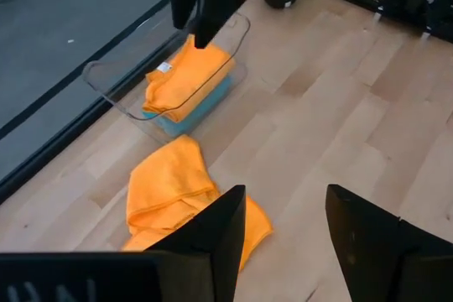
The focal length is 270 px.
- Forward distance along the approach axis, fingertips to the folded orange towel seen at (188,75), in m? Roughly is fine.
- About 0.39 meters.
